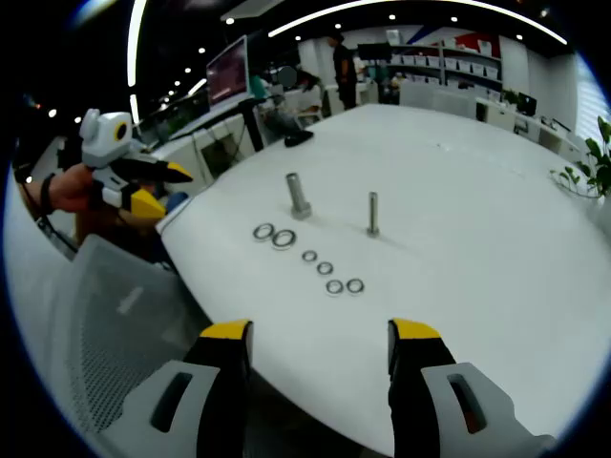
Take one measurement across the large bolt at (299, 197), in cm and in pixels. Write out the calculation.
Physical size: about 6.6 cm
Edges: (296, 174), (302, 218)
Apparent size = sqrt((302 - 296)^2 + (218 - 174)^2) = 44 px
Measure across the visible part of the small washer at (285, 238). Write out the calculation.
Physical size: about 3.4 cm
Edges: (273, 245), (295, 234)
Apparent size = sqrt((295 - 273)^2 + (245 - 234)^2) = 25 px
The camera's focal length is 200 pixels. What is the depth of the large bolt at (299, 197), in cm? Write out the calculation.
Distance = focal length * physical size / apparent size = 200 * 6.6 / 44 = 30.0 cm
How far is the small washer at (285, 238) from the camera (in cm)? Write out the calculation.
Distance = focal length * physical size / apparent size = 200 * 3.4 / 25 = 27.2 cm
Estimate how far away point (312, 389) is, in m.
0.14
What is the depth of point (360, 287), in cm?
20.1
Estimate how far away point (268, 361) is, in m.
0.16
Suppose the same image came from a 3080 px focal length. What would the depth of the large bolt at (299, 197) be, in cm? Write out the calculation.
Distance = focal length * physical size / apparent size = 3080 * 6.6 / 44 = 462.0 cm
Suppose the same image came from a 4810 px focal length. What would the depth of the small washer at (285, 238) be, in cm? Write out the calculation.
Distance = focal length * physical size / apparent size = 4810 * 3.4 / 25 = 654.2 cm
